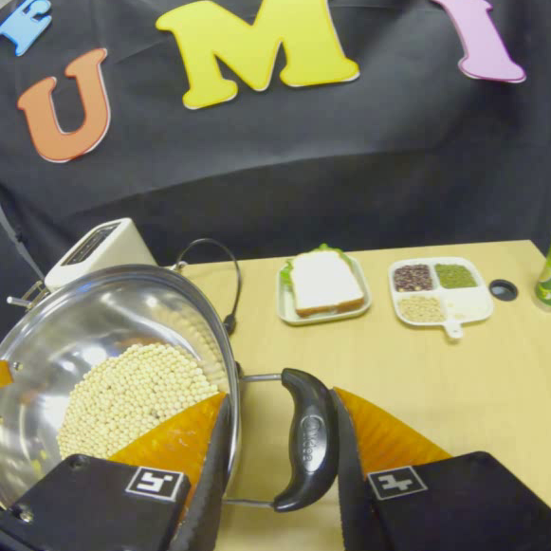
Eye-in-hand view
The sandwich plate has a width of 149 millimetres.
